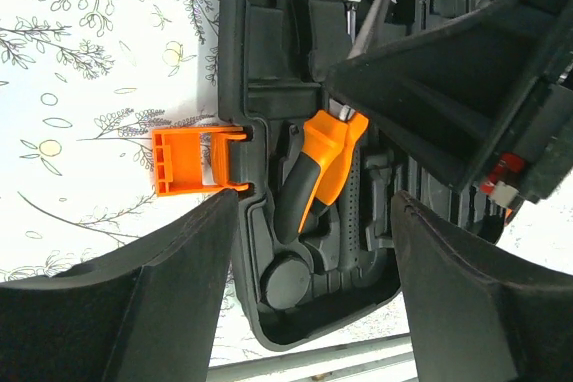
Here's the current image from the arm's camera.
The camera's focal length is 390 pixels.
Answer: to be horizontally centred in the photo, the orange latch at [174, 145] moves right.
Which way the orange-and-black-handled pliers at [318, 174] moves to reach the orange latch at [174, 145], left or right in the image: left.
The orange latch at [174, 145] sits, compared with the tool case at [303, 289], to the left in the photo.
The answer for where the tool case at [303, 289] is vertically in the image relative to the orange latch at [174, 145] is down.
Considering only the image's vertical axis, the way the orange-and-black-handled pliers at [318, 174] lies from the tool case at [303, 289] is up.
